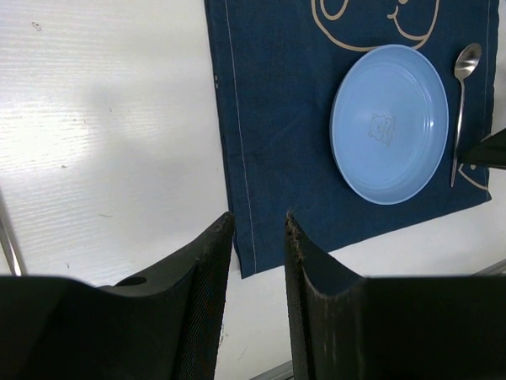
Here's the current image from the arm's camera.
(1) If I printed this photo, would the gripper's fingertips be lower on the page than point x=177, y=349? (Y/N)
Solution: N.
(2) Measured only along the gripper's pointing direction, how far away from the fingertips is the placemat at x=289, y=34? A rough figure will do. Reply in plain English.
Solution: 27 cm along the approach axis.
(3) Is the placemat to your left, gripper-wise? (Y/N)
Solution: N
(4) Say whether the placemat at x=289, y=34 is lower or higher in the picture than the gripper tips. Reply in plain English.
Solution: In the picture, the placemat at x=289, y=34 appears higher than the gripper tips.
